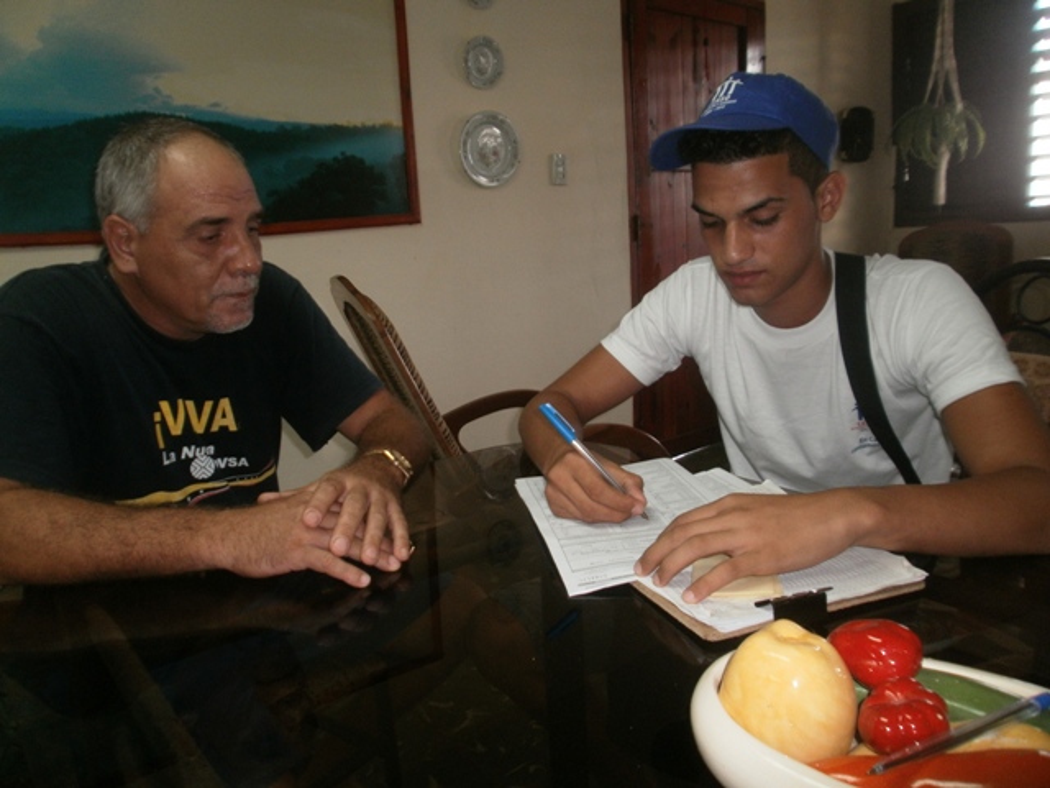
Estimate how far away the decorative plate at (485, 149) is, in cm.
271.9
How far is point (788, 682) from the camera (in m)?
0.388
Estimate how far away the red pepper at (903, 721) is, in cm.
40.8
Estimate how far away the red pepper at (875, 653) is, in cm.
44.0
